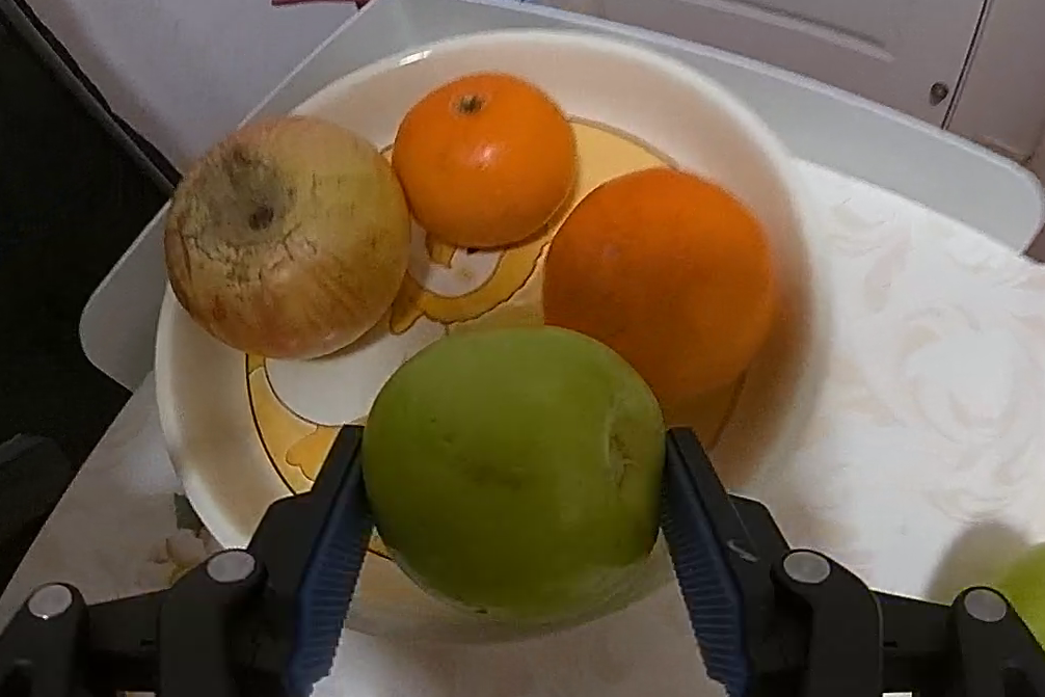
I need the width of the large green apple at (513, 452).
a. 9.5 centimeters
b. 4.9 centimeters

b.

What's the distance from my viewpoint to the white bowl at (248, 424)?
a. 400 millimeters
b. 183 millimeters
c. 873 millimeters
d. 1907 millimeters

b.

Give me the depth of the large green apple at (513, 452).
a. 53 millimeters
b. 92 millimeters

b.

